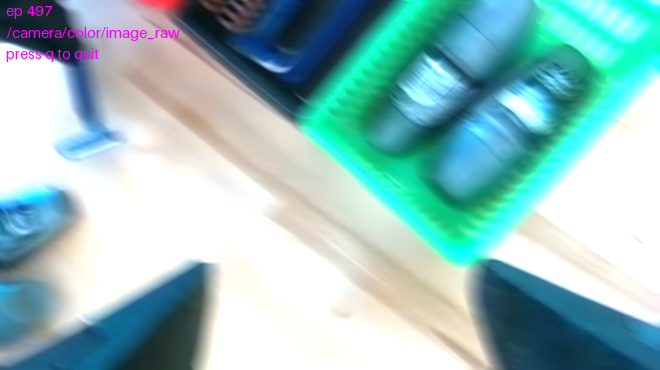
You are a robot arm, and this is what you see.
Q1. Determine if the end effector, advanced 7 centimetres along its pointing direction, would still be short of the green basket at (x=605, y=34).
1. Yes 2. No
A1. 1.

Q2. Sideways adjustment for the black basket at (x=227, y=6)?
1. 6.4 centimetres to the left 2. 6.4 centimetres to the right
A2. 1.

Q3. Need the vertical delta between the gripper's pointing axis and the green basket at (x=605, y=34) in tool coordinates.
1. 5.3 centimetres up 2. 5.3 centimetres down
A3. 1.

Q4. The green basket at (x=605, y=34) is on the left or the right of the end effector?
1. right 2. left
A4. 1.

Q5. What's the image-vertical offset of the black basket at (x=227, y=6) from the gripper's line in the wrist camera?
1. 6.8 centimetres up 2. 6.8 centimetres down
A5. 1.

